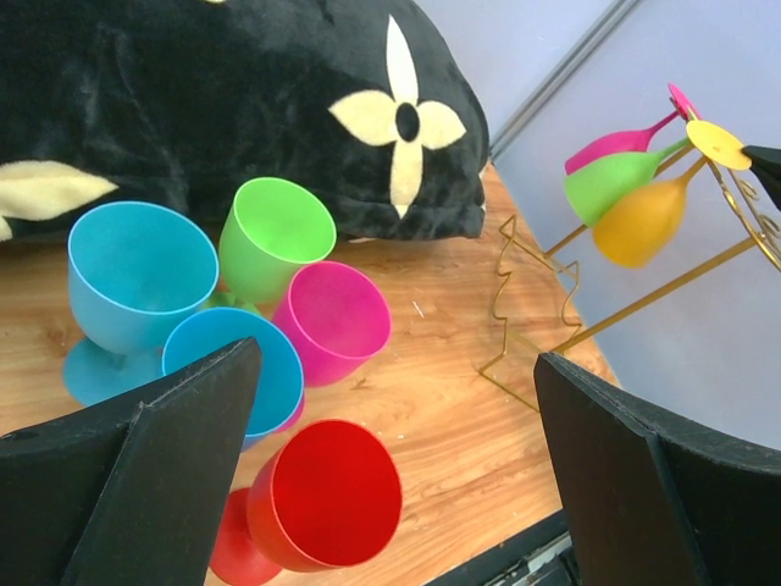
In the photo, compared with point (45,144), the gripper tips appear lower.
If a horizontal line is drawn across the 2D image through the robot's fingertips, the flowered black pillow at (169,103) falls above it.
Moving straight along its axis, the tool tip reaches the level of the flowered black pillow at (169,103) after 24.9 cm.
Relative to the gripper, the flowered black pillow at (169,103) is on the left.
